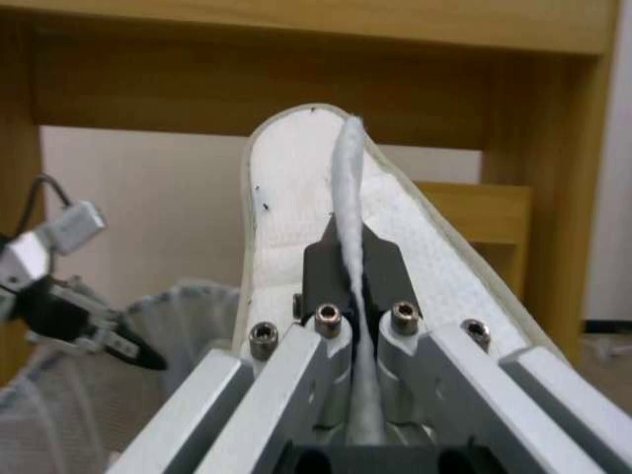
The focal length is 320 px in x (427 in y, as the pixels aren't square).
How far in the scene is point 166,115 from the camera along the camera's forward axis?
871 mm

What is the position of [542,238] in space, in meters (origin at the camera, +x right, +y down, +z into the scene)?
(0.471, 0.004, 0.659)

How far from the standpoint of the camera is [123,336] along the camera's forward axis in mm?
317

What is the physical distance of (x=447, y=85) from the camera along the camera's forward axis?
89.6 cm

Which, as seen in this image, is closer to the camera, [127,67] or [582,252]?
[582,252]

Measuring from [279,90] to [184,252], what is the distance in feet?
1.965

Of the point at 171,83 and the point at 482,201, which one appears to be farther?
the point at 171,83

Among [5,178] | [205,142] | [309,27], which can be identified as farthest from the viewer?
[205,142]

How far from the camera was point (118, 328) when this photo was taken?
1.033 ft

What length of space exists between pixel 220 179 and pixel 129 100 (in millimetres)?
358

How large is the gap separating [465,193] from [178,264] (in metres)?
1.000

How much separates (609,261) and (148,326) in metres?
1.683

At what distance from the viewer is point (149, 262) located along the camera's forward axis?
117.7 cm

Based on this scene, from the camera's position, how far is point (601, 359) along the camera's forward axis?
1.076 meters

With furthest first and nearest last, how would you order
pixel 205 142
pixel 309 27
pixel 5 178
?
pixel 205 142 > pixel 5 178 > pixel 309 27

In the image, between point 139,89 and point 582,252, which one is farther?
point 139,89

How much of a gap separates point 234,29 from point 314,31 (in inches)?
5.57

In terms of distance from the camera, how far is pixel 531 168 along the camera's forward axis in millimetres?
688

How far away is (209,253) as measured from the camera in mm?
1186

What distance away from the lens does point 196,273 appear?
3.902ft

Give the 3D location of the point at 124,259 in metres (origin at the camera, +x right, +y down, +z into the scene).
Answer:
(-0.709, 0.064, 1.170)

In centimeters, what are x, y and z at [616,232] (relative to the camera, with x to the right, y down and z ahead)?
(121.8, -1.0, 128.3)

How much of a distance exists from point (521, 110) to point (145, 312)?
0.797 meters
